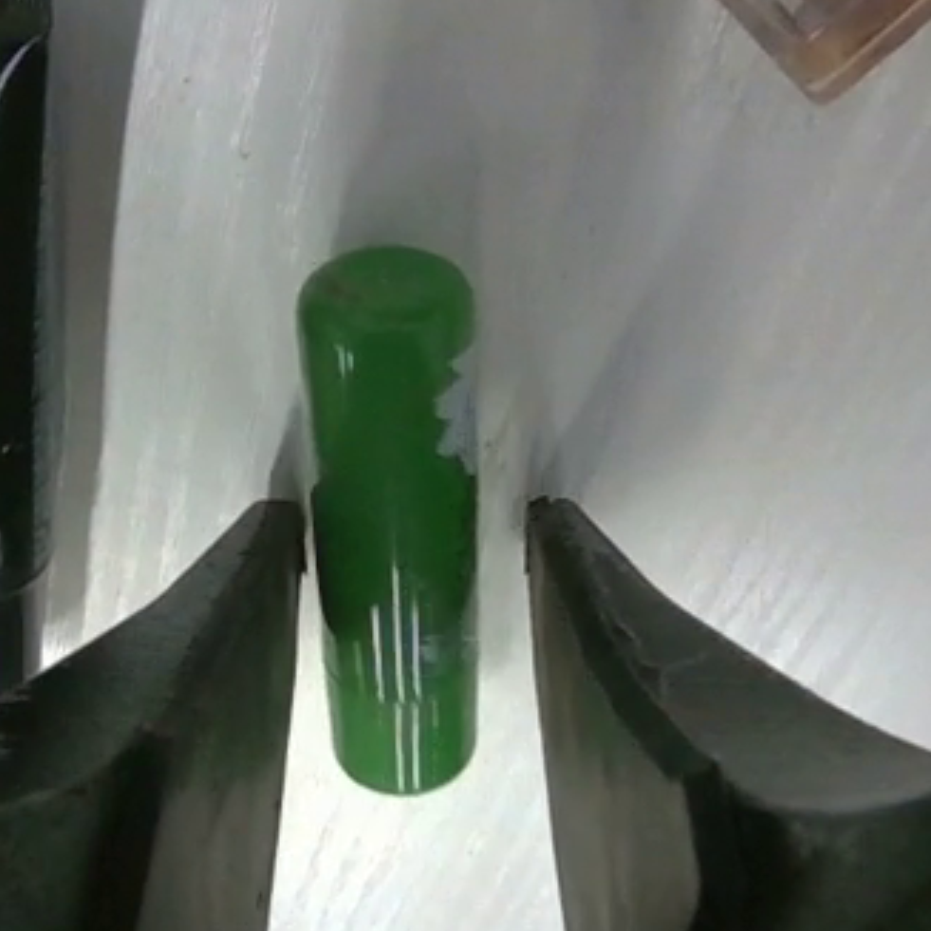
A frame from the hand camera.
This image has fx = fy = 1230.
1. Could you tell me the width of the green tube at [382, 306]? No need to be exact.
2 centimeters.
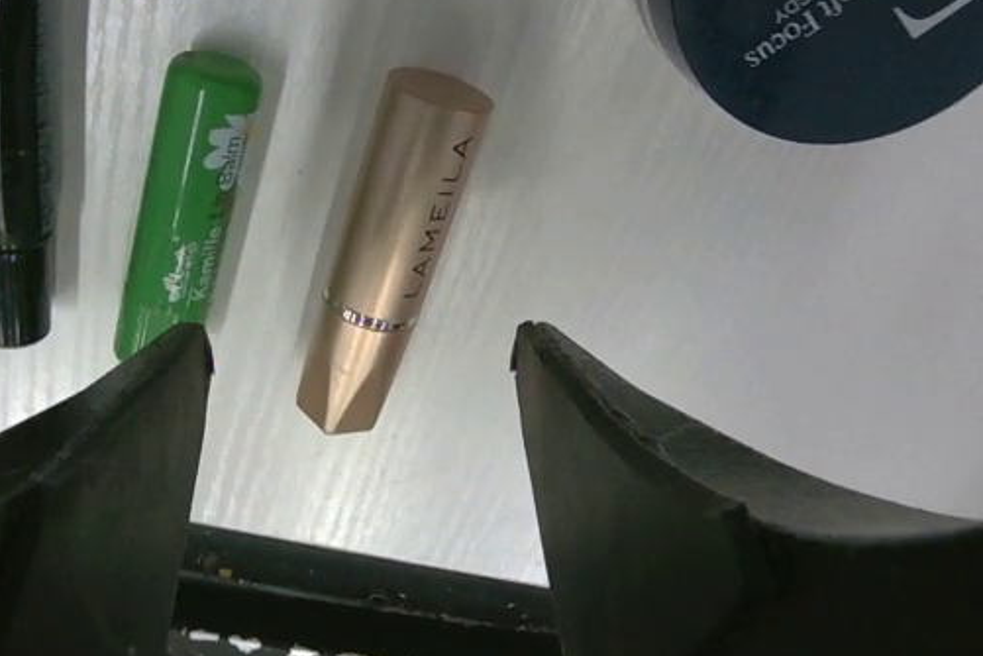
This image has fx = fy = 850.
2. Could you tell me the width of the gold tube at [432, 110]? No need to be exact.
2 centimeters.
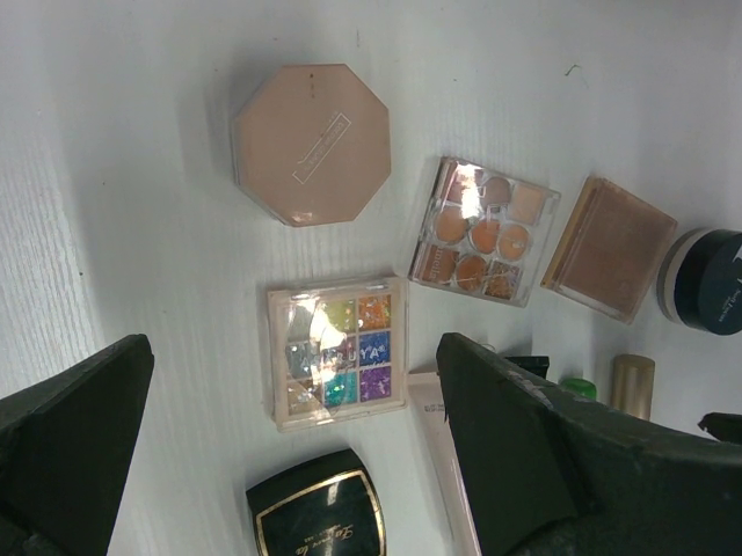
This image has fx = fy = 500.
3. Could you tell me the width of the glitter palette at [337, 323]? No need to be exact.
7 centimeters.
